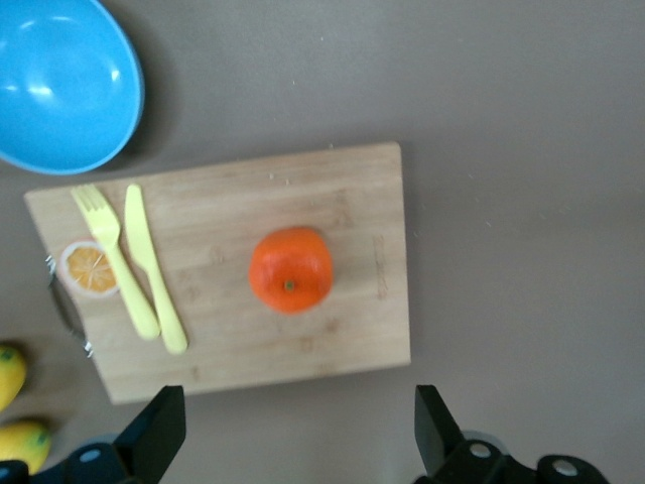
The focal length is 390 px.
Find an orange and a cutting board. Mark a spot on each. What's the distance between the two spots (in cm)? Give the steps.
Orange: at (292, 269), depth ≈ 31.7 cm
Cutting board: at (209, 212), depth ≈ 35.0 cm
Gap in the image plane ≈ 9.2 cm
Depth gap = 35.0 - 31.7 = 3.3 cm
Distance = √(gap in the image plane² + depth gap²) = √(9.2² + 3.3²) = 9.8 cm
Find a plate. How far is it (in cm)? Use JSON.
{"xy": [71, 71], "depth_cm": 30.2}
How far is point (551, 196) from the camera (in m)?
0.382
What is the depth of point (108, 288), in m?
0.366
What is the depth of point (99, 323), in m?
0.382
